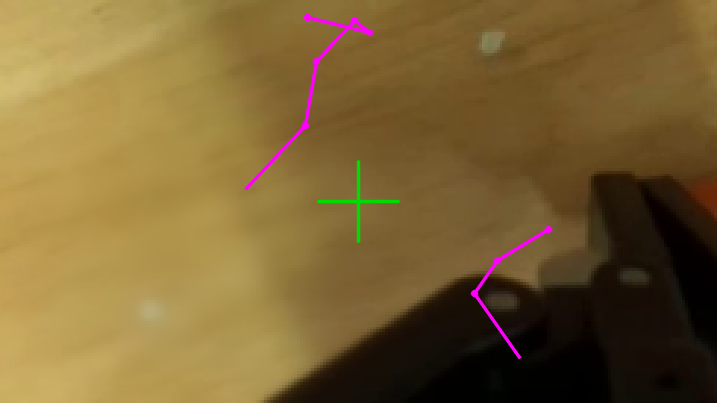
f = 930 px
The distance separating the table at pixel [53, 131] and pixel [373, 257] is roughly sixty-two millimetres.
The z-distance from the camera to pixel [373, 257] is one hundred eighty-four millimetres.
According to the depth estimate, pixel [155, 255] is one hundred eighty-four millimetres from the camera.
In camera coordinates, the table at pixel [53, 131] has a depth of one hundred seventy-three millimetres.
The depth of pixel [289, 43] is one hundred sixty-six millimetres.
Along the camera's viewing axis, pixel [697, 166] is one hundred seventy-six millimetres out.
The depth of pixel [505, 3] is one hundred sixty-three millimetres.
